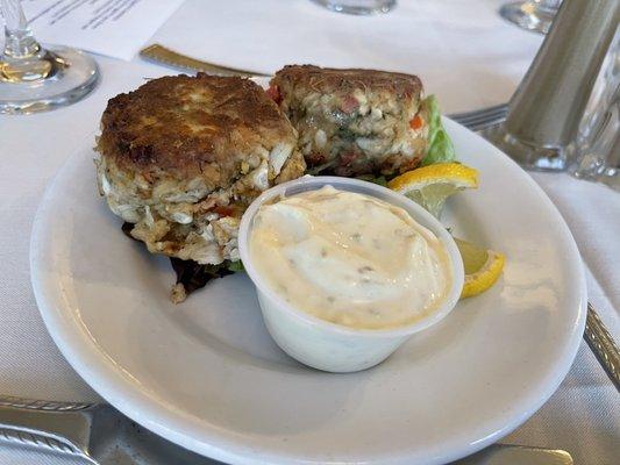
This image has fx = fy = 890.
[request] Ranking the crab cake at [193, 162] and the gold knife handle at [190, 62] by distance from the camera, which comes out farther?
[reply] That's the gold knife handle.
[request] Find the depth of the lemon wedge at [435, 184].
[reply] It's 333 mm away.
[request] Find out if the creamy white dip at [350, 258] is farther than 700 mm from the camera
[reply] no
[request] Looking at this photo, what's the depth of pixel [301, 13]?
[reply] Roughly 528 mm from the viewpoint.
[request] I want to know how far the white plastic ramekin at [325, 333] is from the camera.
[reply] That's 264 mm.
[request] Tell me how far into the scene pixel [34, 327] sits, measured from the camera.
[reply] I'd say 289 mm.
